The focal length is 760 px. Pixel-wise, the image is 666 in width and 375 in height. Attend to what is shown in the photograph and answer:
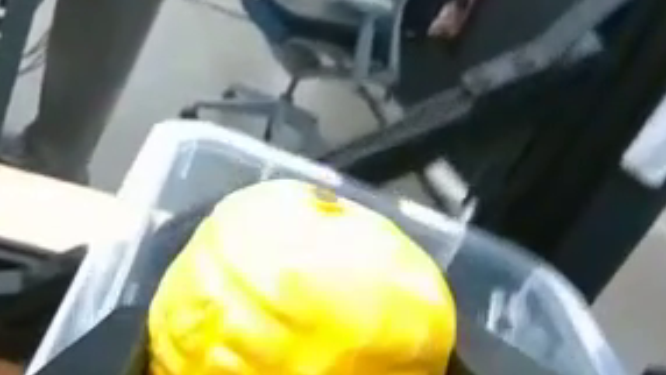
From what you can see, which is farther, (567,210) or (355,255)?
(567,210)

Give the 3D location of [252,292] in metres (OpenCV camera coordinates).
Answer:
(-0.009, 0.012, 0.084)

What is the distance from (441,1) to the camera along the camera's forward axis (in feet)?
8.986

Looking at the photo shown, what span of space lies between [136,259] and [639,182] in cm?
251.8

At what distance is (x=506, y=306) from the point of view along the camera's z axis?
0.339 meters

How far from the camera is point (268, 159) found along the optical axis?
0.308 meters

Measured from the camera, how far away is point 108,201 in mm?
510

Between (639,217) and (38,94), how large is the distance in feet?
6.271

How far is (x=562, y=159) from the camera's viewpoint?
0.364 meters

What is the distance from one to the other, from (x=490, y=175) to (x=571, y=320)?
83mm

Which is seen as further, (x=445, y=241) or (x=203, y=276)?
(x=445, y=241)

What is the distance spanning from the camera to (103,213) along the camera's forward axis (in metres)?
0.496

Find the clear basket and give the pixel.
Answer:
(185, 171)

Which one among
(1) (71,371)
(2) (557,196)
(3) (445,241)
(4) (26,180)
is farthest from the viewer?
(4) (26,180)

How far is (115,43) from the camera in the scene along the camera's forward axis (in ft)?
4.860

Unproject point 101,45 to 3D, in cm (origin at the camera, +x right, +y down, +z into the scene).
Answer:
(-46.3, -28.4, 146.5)

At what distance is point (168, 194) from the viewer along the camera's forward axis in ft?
0.859
